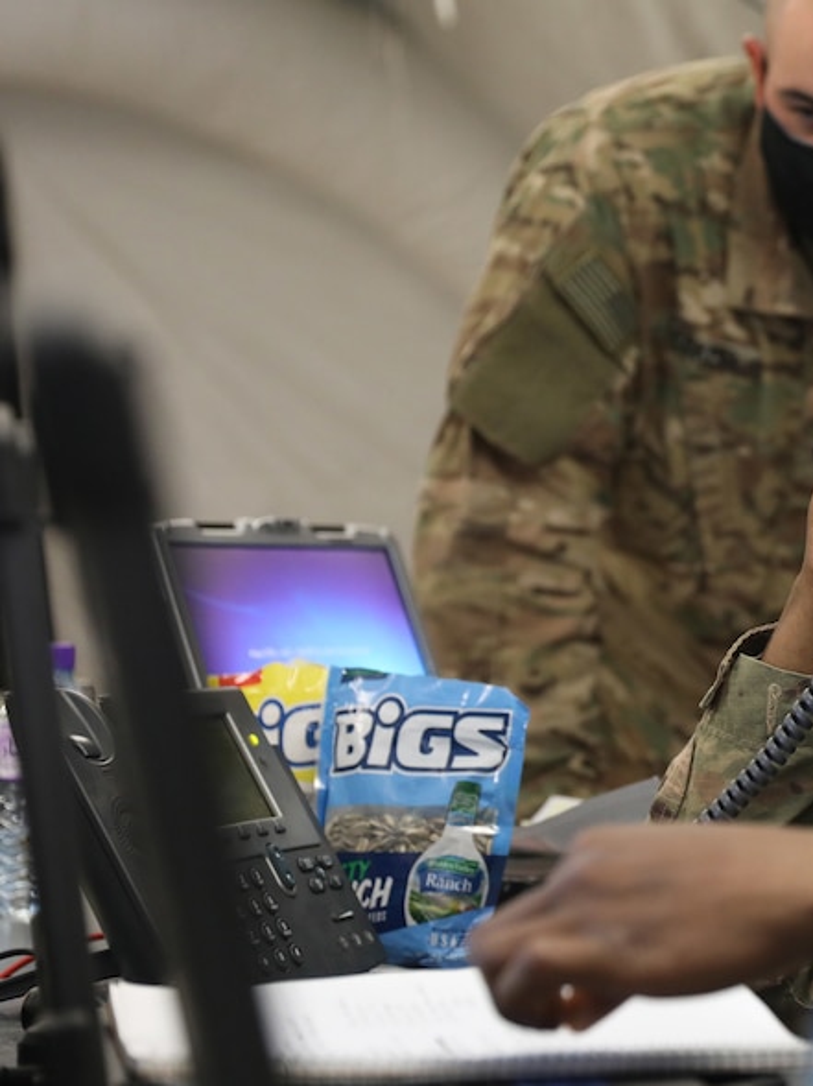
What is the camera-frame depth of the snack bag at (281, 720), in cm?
372.6
